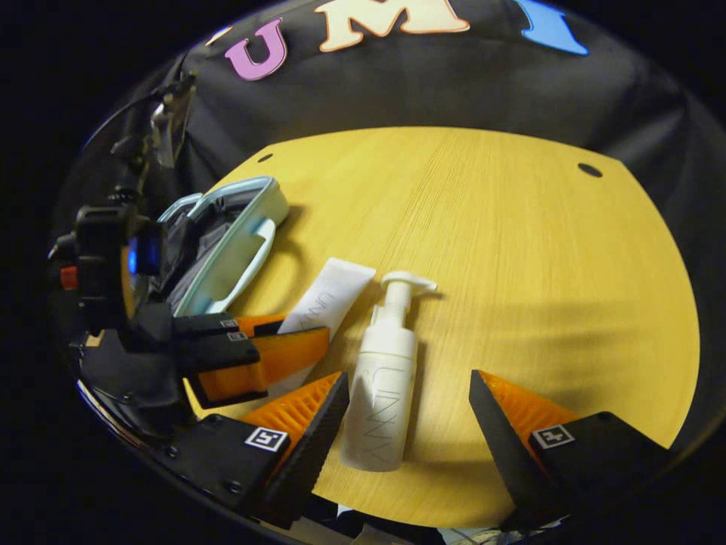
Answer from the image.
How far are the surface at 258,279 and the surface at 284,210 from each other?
Straight line: 12.8 centimetres.
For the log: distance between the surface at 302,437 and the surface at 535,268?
Straight line: 27.2 centimetres.
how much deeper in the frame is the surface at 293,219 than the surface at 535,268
Estimated 16.7 centimetres.
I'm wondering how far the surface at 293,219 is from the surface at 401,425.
It comes to 35.9 centimetres.
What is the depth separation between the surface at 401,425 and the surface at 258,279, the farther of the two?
Just about 18.0 centimetres.
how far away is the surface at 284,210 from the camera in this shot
Close to 36.1 centimetres.
